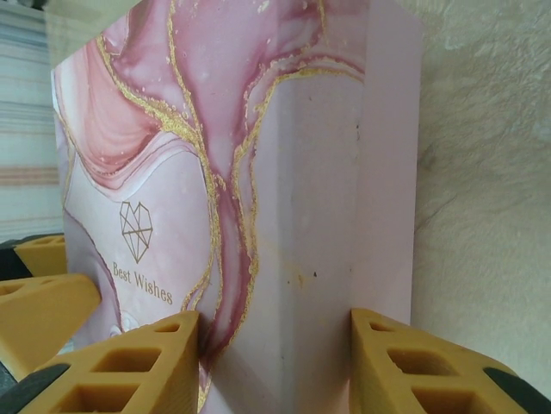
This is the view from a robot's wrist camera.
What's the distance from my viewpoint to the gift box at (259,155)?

67 mm

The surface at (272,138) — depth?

65 mm

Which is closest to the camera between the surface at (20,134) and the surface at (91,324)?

The surface at (91,324)

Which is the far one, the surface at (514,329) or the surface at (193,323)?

The surface at (514,329)

